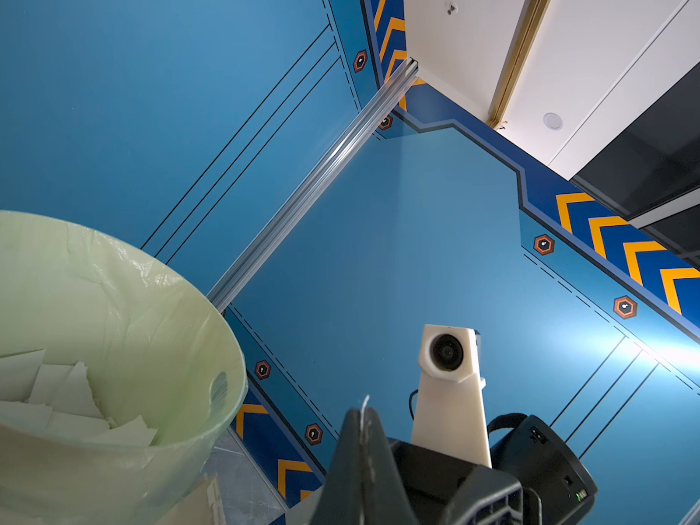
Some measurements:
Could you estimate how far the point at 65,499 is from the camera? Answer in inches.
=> 7.0 inches
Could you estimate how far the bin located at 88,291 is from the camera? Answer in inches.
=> 14.5 inches
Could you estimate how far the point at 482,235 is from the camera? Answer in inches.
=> 27.2 inches
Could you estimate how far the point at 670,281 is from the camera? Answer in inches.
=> 22.8 inches
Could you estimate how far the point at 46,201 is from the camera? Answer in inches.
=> 16.1 inches
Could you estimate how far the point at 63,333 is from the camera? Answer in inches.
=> 14.7 inches
